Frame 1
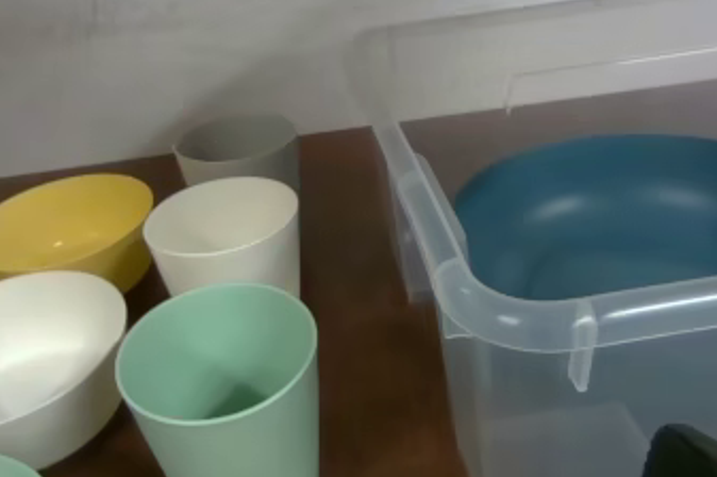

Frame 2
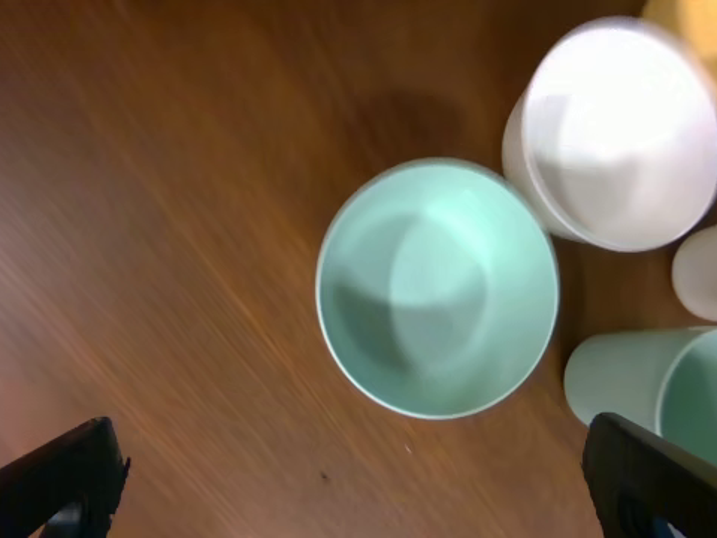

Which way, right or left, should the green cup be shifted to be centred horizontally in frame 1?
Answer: right
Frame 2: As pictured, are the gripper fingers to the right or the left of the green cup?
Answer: left
